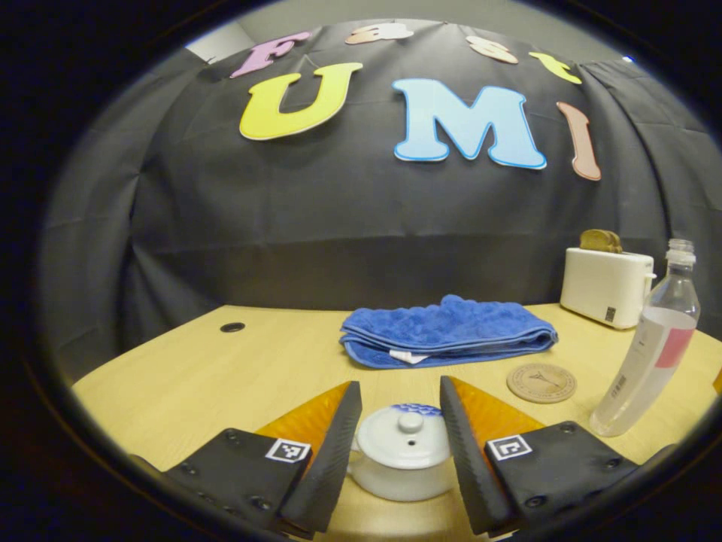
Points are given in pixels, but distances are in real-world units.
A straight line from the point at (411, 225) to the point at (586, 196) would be 0.496 m long.
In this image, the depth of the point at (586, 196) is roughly 0.391 m.
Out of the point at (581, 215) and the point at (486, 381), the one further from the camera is the point at (581, 215).
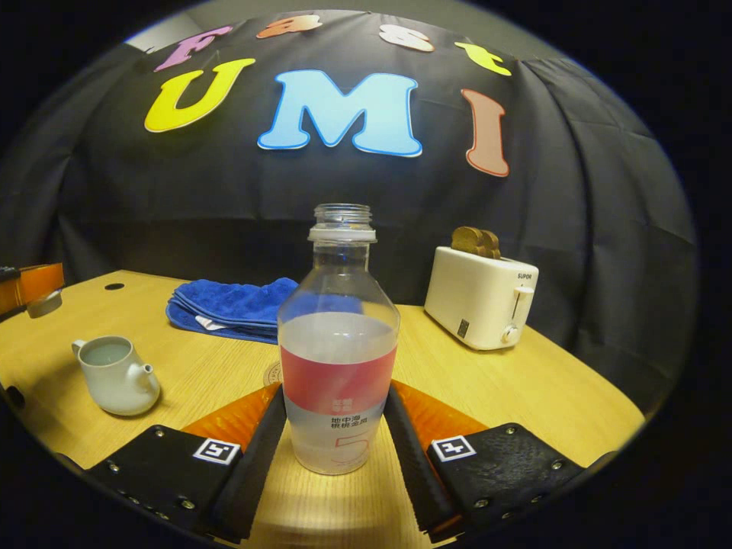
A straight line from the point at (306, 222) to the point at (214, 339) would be 0.319 m long.
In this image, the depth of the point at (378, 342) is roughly 0.089 m.
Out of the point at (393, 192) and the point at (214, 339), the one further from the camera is the point at (393, 192).
